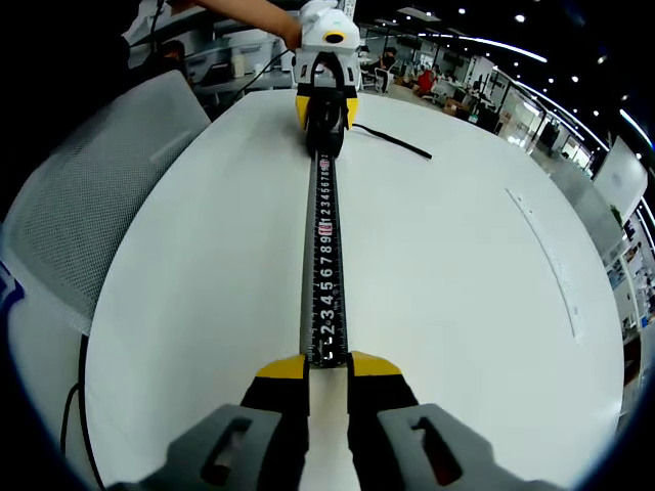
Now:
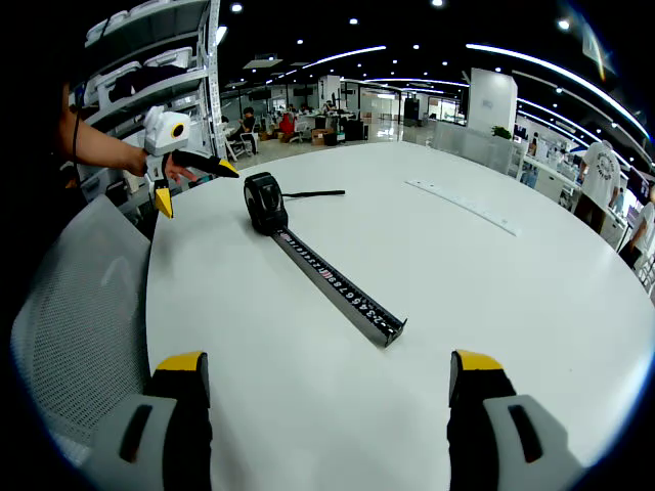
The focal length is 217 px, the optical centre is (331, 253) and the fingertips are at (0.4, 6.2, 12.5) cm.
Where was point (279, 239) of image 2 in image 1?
[314, 164]
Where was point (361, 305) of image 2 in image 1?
[327, 295]
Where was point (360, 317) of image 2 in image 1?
[310, 310]
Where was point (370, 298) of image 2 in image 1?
[344, 294]
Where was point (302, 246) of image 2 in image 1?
[332, 181]
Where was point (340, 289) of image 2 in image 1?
[321, 258]
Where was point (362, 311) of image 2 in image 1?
[320, 305]
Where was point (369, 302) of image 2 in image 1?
[339, 298]
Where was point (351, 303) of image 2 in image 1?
[317, 285]
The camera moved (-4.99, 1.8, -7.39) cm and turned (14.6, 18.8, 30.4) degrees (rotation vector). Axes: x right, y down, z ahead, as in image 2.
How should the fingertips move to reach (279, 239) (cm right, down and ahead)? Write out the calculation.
In image 1: (314, 164)
Lens distortion: small
Corrected for the turn = (314, 164) rotated by (-14.6, -18.8, -30.4) degrees = (212, 256)
Disparity in x = 212 − 279 = -67 px
Pixels from centre = 212 − 331 = -119 px
Depth = (focal length × move right − pixels from centre × move ahead) / disparity = (217 × (-4.99) − (-119) × (-7.39)) / (-67) = (-1082.83 − 879.41) / (-67) = -1962.24 / (-67) = 29.3 cm
Right of the camera = (x − centre x) × depth / focal length = (279 − 331) × 29.3 / 217 = -7.0 cm
Down from the camera = (y − centre y) × depth / focal length = (239 − 253) × 29.3 / 217 = -1.9 cm
Offset = (right, down, depth) − fingertips = (-7.0, -1.9, 29.3) − (0.4, 6.2, 12.5) = (-7.4, -8.1, 16.8) cm
Would the fingertips close on that exact spot? no
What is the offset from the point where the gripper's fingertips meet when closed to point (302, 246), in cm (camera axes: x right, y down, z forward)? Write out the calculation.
In image 1: (332, 181)
Lens distortion: small
Corrected for the turn = (332, 181) rotated by (-14.6, -18.8, -30.4) degrees = (239, 262)
Disparity in x = 239 − 302 = -63 px
Pixels from centre = 239 − 331 = -92 px
Depth = (focal length × move right − pixels from centre × move ahead) / disparity = (217 × (-4.99) − (-92) × (-7.39)) / (-63) = (-1082.83 − 679.88) / (-63) = -1762.71 / (-63) = 28.0 cm
Right of the camera = (x − centre x) × depth / focal length = (302 − 331) × 28.0 / 217 = -3.7 cm
Down from the camera = (y − centre y) × depth / focal length = (246 − 253) × 28.0 / 217 = -0.9 cm
Offset = (right, down, depth) − fingertips = (-3.7, -0.9, 28.0) − (0.4, 6.2, 12.5) = (-4.1, -7.1, 15.5) cm
Would the fingertips close on that exact spot? no
